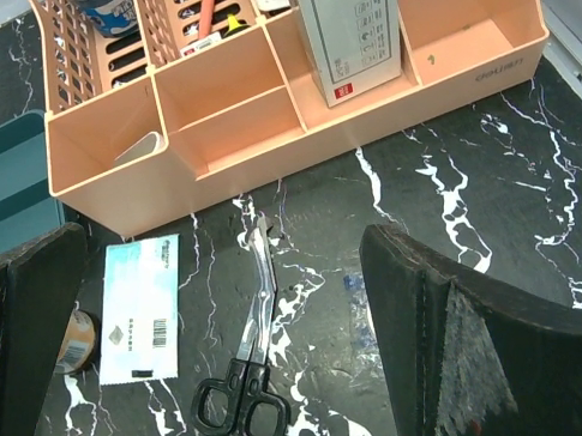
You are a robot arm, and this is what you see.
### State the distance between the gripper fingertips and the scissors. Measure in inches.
7.2 inches

